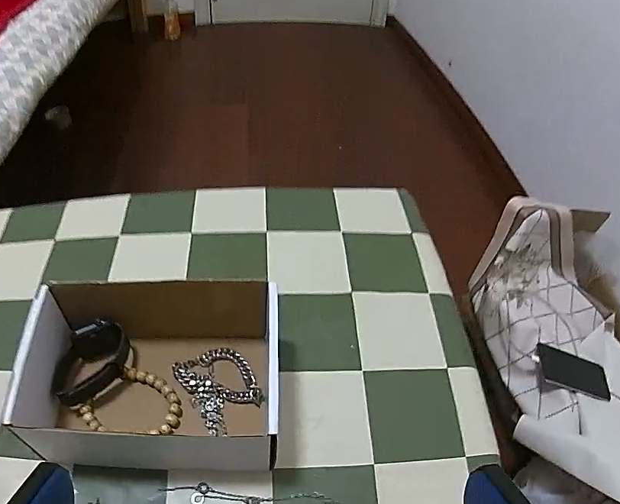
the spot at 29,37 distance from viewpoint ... 34.0 inches
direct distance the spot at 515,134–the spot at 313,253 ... 41.1 inches
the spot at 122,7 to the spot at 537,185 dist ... 78.0 inches
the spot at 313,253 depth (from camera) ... 18.1 inches
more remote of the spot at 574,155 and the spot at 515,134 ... the spot at 515,134
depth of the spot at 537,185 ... 45.4 inches
